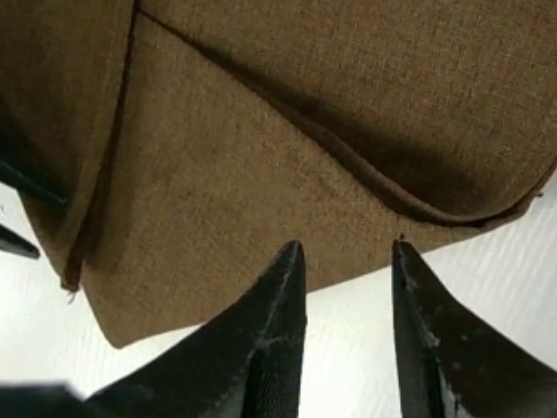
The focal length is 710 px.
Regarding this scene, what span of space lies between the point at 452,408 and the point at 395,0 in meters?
0.199

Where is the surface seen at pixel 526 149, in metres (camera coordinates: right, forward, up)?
(0.084, 0.233, 0.020)

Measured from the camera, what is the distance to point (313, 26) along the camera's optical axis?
264 millimetres

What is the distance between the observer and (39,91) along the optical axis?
342 mm

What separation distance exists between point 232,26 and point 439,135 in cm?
9.6

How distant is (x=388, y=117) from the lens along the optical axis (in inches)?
10.20

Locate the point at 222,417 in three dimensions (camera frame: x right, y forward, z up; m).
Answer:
(-0.005, 0.069, -0.019)

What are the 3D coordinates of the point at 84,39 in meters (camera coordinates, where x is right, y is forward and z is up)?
(-0.086, 0.323, 0.076)

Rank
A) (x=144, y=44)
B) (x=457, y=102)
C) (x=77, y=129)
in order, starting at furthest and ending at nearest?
(x=77, y=129)
(x=144, y=44)
(x=457, y=102)

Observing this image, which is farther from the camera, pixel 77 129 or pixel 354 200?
pixel 77 129

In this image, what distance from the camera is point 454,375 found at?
80 mm

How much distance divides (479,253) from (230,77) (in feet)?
0.388

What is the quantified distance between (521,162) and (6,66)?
246 mm

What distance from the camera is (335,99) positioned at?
269 mm

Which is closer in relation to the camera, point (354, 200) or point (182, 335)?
point (354, 200)

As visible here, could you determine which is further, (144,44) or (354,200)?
(144,44)

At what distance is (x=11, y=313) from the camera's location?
0.428 metres

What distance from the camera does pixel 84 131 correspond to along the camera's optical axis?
33.5 cm

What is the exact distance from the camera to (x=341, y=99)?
0.267 meters

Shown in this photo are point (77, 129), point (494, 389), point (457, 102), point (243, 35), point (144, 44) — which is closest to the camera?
point (494, 389)

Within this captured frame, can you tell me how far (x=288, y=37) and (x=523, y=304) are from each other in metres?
0.134

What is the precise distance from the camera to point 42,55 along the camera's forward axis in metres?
0.336

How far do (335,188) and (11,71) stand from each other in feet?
0.582
